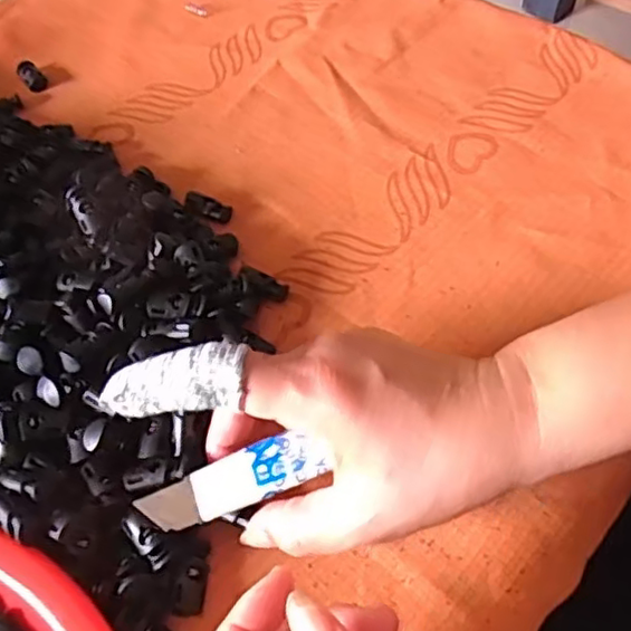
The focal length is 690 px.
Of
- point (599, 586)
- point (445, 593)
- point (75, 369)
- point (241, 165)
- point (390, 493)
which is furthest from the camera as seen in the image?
point (241, 165)

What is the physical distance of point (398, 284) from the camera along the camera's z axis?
35.9 cm

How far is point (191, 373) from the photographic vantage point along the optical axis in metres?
0.244

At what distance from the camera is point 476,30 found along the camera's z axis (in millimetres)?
473

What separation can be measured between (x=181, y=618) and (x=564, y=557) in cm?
15.1

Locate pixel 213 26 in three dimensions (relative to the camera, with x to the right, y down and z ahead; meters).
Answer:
(-0.075, -0.214, 0.493)

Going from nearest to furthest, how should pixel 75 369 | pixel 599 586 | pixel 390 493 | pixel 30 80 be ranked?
1. pixel 390 493
2. pixel 75 369
3. pixel 599 586
4. pixel 30 80

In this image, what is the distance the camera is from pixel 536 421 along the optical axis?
24.3 centimetres

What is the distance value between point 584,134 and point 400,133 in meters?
0.112

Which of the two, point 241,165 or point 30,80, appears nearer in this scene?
point 241,165

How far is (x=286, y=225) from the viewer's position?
0.385 meters

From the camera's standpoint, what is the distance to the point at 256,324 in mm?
349

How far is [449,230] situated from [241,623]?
0.235 metres

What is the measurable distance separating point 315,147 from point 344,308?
0.124 m

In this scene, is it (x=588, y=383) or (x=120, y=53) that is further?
(x=120, y=53)

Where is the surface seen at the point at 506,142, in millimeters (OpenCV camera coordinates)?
(116, -105, 413)

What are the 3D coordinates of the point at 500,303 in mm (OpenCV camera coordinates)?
(94, -7, 350)

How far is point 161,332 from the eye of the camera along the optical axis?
31.4 cm

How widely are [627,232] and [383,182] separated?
0.442 ft

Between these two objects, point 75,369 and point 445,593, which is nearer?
point 445,593

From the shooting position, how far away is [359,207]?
39.1 centimetres

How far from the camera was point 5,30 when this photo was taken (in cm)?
50.2

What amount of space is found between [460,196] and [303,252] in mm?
98
